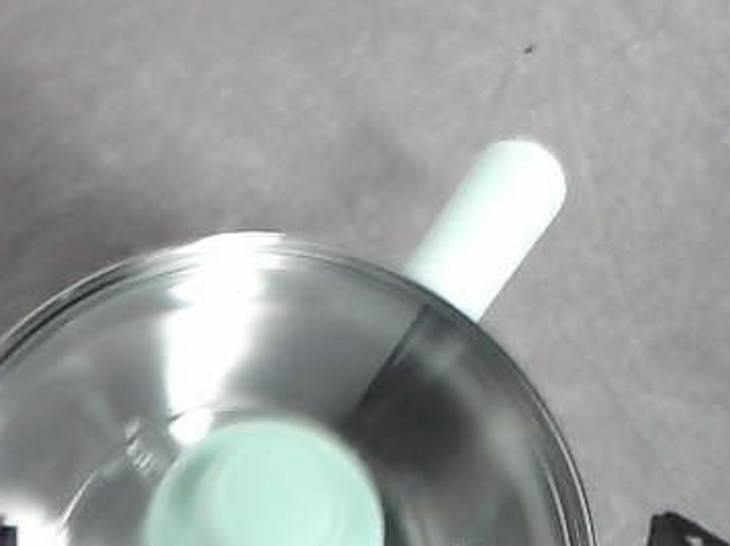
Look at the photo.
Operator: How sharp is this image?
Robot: It is rather soft and slightly blurry, with little fine detail.
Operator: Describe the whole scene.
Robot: A round, shiny lid with a pale mint-green knob sits on cookware with a matching pale handle sticking out toward the upper right. It rests on a plain grey surface, and small dark parts, probably the gripper's, show at the lower left and right edges.
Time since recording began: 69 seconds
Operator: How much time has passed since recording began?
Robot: 69 seconds
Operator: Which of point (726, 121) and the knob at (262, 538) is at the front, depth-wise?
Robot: the knob at (262, 538)
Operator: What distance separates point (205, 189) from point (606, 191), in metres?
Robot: 0.187 m
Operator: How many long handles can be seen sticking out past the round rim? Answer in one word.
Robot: One
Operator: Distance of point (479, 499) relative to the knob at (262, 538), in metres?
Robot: 0.073 m
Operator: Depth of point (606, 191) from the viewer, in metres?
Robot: 0.444 m
